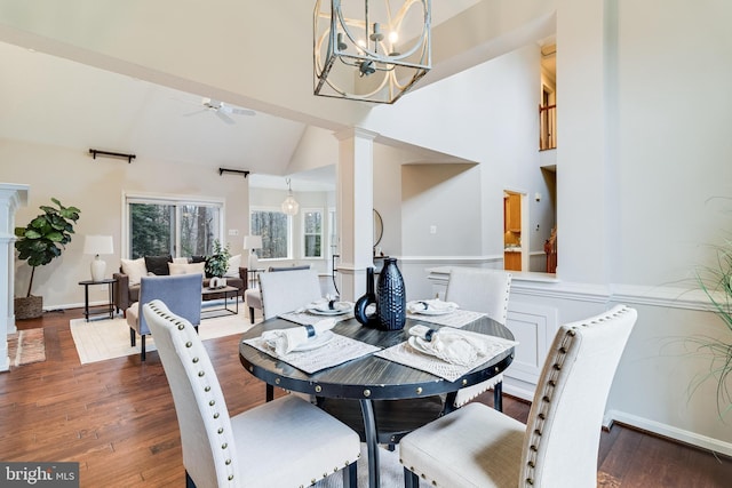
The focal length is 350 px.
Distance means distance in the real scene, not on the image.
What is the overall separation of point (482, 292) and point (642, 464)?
1154 millimetres

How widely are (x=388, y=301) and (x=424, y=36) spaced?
128 centimetres

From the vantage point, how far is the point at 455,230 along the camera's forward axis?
5.61 meters

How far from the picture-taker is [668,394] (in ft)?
6.69

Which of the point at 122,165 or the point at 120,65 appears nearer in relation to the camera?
the point at 120,65

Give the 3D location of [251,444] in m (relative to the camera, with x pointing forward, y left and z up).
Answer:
(1.19, 0.39, -0.68)

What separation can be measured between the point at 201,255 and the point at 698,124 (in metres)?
7.61

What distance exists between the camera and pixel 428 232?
224 inches

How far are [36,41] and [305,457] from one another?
103 inches

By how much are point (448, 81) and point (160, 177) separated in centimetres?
554

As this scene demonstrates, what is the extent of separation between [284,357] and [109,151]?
6.82 m

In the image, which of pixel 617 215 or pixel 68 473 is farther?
pixel 617 215

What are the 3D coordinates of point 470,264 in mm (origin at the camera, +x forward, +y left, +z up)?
(5555, -1655, -326)

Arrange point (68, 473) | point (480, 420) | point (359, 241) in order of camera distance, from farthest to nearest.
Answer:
point (359, 241) → point (68, 473) → point (480, 420)

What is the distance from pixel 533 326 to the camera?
2471 millimetres

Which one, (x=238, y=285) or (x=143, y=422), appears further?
(x=238, y=285)

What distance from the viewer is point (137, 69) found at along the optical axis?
2260mm

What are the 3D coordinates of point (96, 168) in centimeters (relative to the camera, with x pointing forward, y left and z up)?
(613, 470, 132)

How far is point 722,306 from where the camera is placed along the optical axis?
185cm

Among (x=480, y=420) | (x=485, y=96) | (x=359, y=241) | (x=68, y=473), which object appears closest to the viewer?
(x=480, y=420)

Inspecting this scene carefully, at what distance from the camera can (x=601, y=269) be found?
7.12 ft

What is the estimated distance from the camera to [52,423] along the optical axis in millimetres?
2244

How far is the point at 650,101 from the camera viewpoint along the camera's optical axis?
83.9 inches
